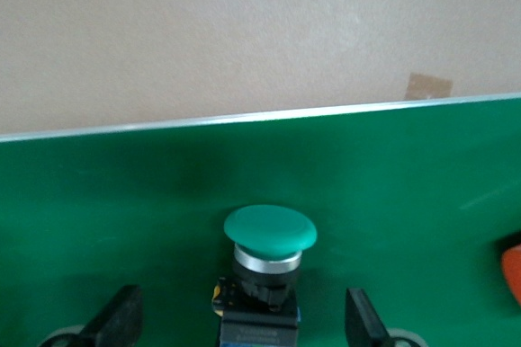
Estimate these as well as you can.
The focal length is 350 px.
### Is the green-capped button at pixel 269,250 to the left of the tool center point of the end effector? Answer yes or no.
No

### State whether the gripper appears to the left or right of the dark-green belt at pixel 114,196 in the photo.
right

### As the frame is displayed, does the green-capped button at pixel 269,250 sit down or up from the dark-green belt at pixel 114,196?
down

